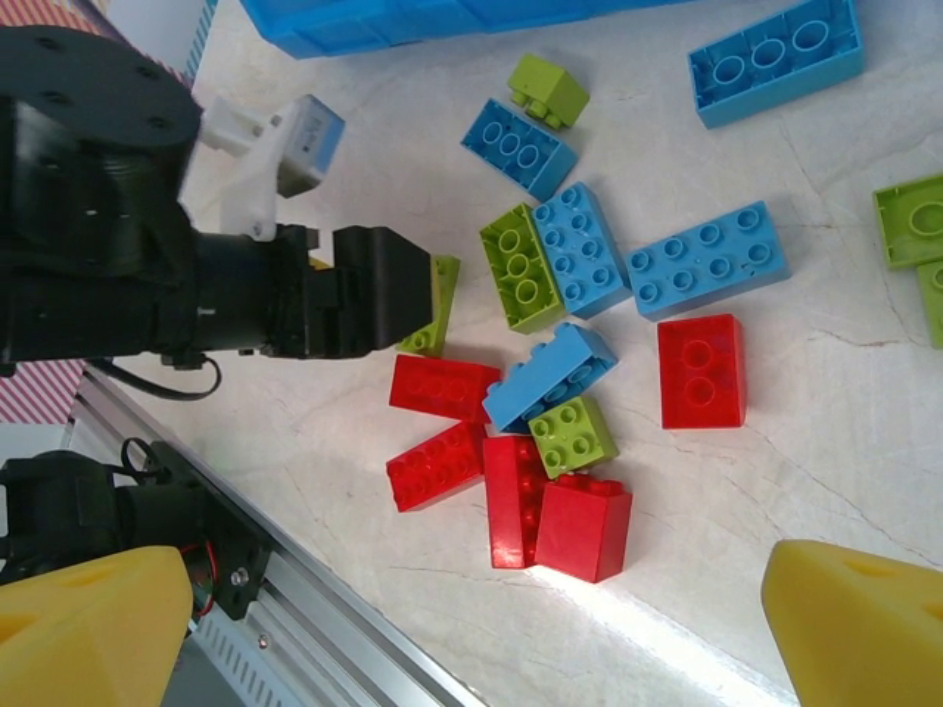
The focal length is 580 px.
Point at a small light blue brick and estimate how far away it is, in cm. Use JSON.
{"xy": [568, 364], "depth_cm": 27.4}
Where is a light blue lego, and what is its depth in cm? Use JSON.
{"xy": [803, 50], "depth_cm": 23.9}
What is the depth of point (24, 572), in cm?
35.1
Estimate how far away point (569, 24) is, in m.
0.34
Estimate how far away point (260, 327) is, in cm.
27.1
